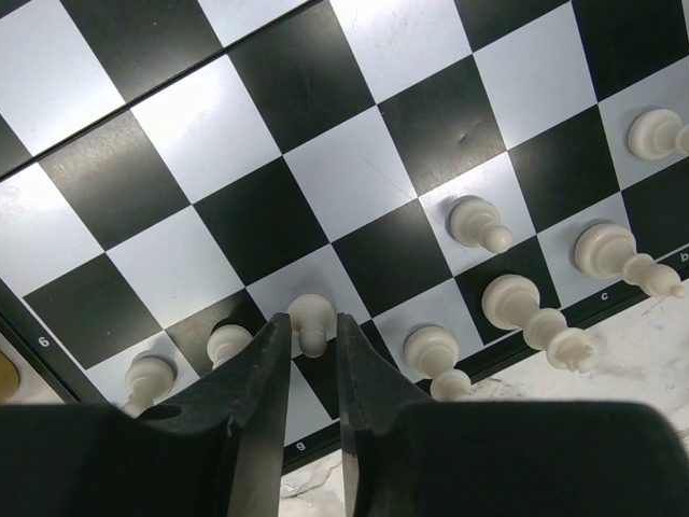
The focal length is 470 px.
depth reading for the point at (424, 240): 15.5 cm
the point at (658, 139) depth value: 14.7 cm
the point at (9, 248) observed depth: 13.9 cm
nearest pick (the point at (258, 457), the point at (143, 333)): the point at (258, 457)
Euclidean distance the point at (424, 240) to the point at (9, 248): 13.0 cm
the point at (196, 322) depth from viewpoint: 15.5 cm
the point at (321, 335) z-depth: 15.0 cm
